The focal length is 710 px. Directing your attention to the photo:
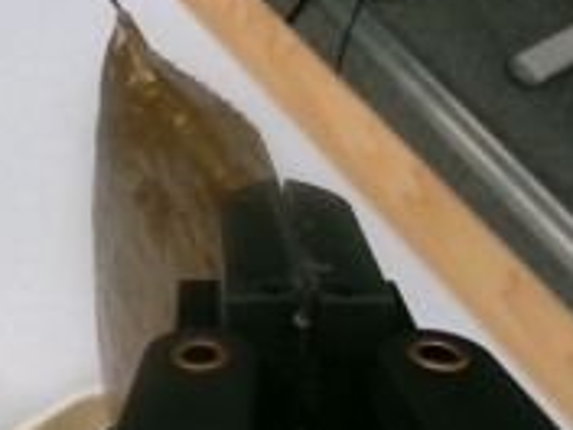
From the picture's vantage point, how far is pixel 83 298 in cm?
31.5

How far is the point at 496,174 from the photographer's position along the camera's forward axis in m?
1.278

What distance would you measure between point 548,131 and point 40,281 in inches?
47.74

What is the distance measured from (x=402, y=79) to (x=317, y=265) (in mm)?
1295

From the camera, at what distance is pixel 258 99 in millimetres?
397

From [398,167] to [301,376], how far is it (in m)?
0.347

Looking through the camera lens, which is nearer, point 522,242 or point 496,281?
point 496,281

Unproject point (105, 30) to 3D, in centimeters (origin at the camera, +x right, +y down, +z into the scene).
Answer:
(-10.5, -10.6, 39.9)

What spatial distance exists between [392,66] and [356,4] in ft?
0.532

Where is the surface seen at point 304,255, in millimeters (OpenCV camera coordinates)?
(2, 5, 90)

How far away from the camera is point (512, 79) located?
140.6 cm

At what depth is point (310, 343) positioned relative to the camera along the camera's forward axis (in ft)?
0.269

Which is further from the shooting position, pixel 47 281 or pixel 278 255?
pixel 47 281

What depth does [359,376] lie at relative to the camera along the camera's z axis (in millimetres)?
83

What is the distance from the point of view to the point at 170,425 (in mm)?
62

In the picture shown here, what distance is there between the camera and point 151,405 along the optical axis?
0.213ft

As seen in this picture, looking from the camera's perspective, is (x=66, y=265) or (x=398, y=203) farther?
(x=398, y=203)

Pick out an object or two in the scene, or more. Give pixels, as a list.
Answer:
- packet [161,171]
